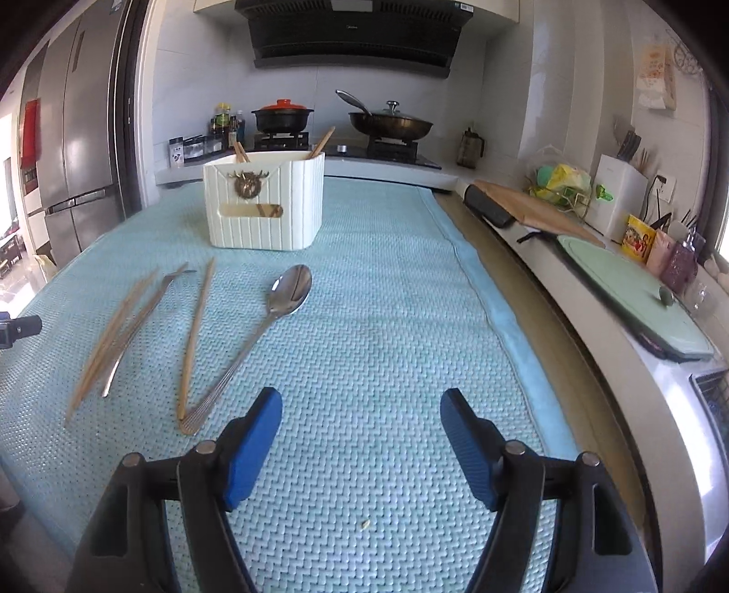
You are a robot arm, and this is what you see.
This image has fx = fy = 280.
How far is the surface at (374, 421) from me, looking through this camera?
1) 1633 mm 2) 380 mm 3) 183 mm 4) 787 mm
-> 3)
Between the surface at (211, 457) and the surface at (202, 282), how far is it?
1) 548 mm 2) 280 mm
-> 2)
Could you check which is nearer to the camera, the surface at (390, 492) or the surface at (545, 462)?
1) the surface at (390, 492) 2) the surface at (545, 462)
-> 2)
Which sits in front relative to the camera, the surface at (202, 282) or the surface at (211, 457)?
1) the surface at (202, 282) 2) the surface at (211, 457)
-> 2)
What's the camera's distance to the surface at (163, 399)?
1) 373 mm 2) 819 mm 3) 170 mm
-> 3)
